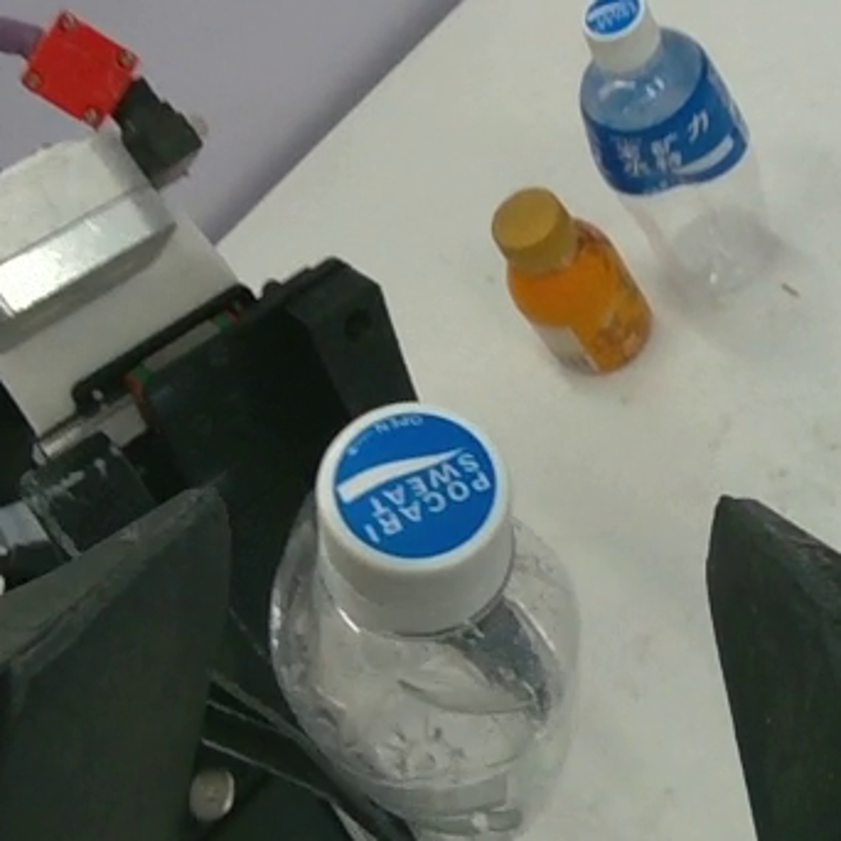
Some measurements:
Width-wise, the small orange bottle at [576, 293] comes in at 6 centimetres.
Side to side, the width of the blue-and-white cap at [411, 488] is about 3 centimetres.
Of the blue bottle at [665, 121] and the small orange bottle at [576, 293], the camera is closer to the blue bottle.
